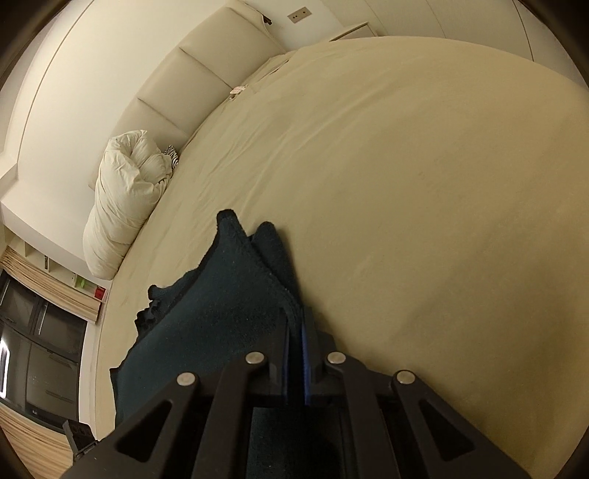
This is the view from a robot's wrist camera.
The picture puts the beige bed at x=423, y=184 at a depth of eleven centimetres.
The distance between the lens and the padded headboard at x=184, y=85 is one hundred centimetres.
Of the surface at x=383, y=253 and the white rolled duvet at x=125, y=199, the more distant from the viewpoint is the white rolled duvet at x=125, y=199.
The estimated depth of the surface at x=114, y=205 from the camera is eighty-six centimetres.
The distance of the surface at x=187, y=210 from the beige bed at x=423, y=184 is about forty-four centimetres.
Between the surface at x=187, y=210 and the surface at x=356, y=133, the nearer to the camera turns out to be the surface at x=356, y=133.
